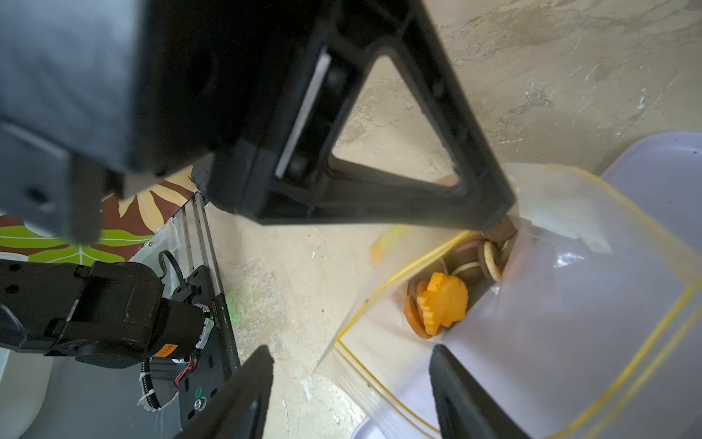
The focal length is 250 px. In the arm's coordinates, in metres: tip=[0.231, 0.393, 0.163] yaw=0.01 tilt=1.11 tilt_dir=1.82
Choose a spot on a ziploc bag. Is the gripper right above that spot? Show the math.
Ziploc bag: pixel (570, 303)
Where the gripper would land: (424, 380)
Gap right in the image ≈ 0.118 m
Gap up in the image ≈ 0.045 m
Image right, in the arm's axes = (cos(yaw), sin(yaw)) = (cos(0.01), sin(0.01)) = (1.000, 0.010)
Image up, in the arm's axes = (-sin(yaw), cos(yaw)) = (-0.010, 1.000)
Move = gap right · image right + gap up · image up = 0.118 · (1.000, 0.010) + 0.045 · (-0.010, 1.000) = (0.118, 0.046) m
New position = tip + move = (0.231, 0.393) + (0.118, 0.046) = (0.349, 0.439) m
Distance to move = √(0.118² + 0.046²) = 0.127 m
Lined up (within 0.02 m)? 0.127 ≥ 0.02, so no
